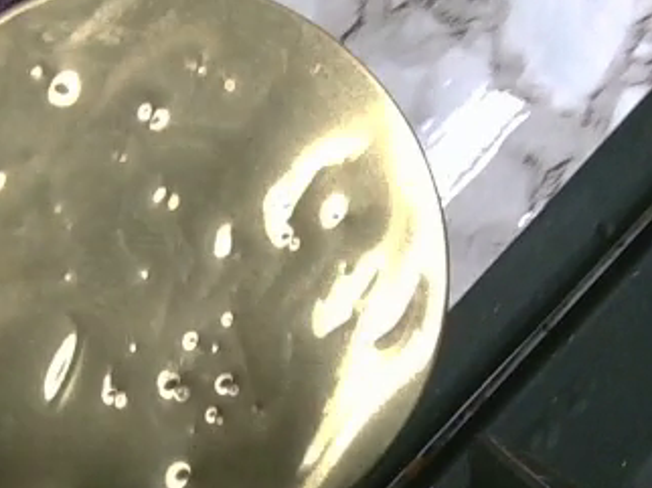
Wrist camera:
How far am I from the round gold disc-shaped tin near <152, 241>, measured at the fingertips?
2.3 inches.

